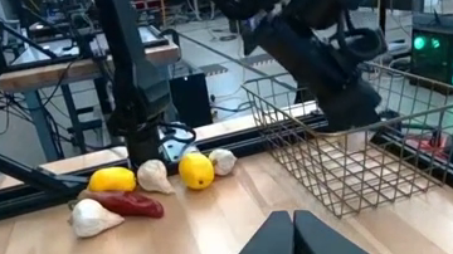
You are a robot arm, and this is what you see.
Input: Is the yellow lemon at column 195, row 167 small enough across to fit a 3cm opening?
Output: no
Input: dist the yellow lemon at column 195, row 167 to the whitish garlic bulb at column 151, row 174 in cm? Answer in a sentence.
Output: Measured in 3D, the distance from the yellow lemon at column 195, row 167 to the whitish garlic bulb at column 151, row 174 is 7.1cm.
